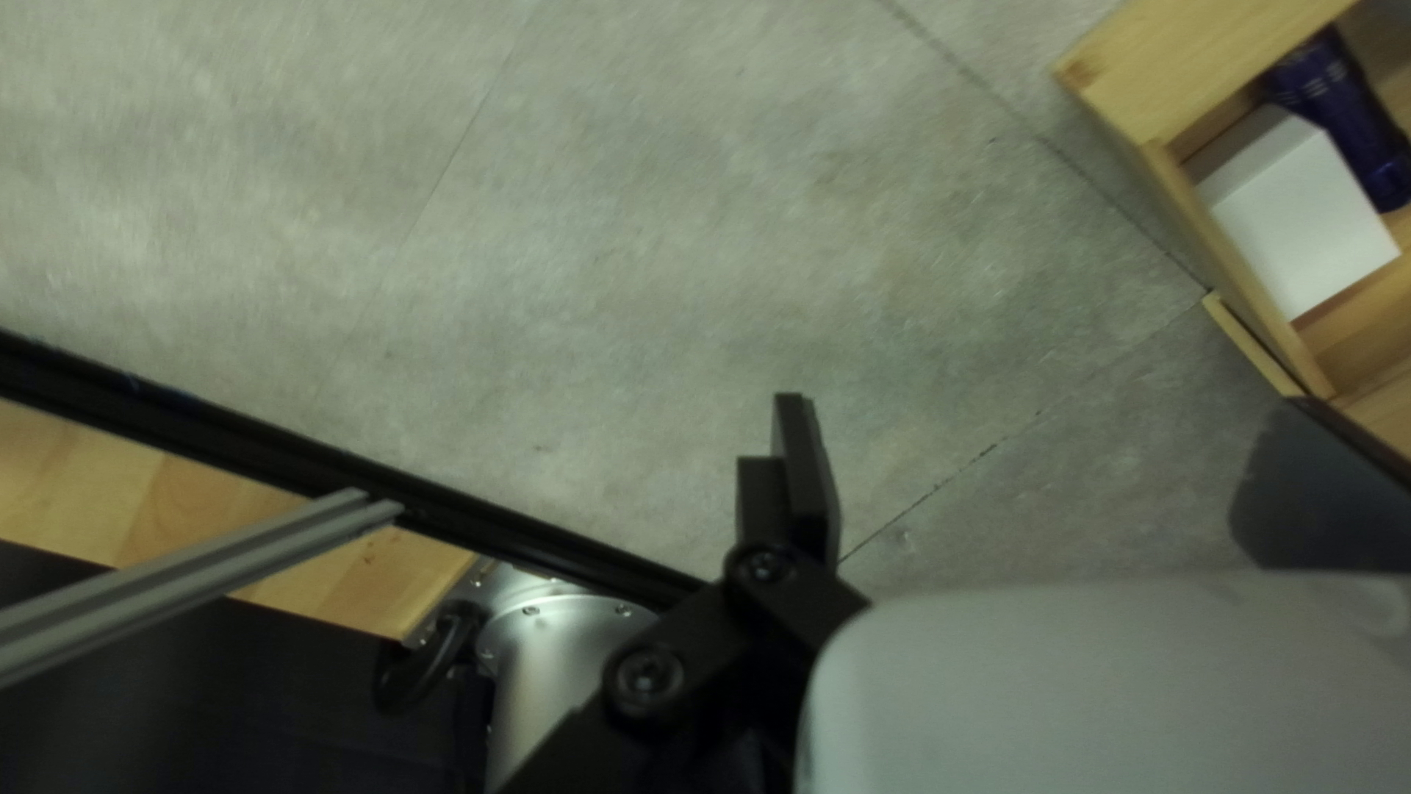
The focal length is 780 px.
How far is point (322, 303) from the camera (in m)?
0.326
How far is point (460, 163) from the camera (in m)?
0.289
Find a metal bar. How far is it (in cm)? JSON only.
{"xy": [105, 607], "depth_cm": 28.9}
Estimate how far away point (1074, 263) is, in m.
0.344
